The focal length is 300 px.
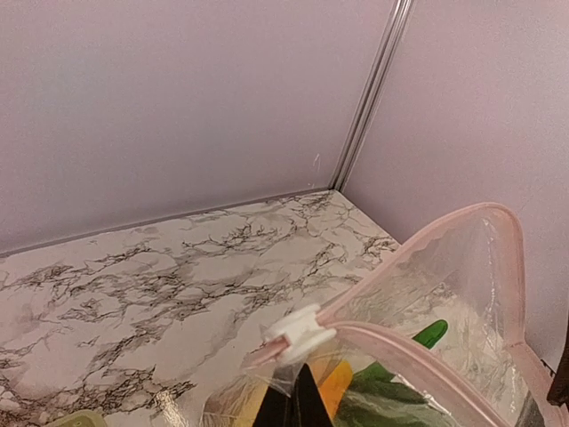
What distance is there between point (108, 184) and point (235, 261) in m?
0.27

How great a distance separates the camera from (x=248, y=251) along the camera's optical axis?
0.55 m

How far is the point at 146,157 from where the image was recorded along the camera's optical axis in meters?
0.48

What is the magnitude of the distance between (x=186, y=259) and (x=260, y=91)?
0.34 m

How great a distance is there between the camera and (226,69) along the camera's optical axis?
471 mm

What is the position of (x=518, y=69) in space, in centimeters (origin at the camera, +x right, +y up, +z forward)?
(45.8, 30.0, 42.9)

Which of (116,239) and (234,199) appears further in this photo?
(234,199)

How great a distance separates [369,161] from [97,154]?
2.090 feet

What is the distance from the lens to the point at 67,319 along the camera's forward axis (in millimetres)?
326

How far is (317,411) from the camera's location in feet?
0.21

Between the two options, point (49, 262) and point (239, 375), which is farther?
point (49, 262)

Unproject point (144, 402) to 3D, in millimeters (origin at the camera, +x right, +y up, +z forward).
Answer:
(-173, -217, 282)

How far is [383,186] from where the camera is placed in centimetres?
75.3

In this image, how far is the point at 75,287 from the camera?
36.9cm

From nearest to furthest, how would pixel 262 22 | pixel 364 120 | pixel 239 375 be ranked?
pixel 239 375 → pixel 262 22 → pixel 364 120

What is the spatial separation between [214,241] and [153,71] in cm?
31.6

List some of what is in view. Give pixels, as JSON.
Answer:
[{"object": "white slider", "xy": [301, 331]}, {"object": "zipper", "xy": [418, 349]}]

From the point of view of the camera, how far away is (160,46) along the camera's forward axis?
1.245 feet
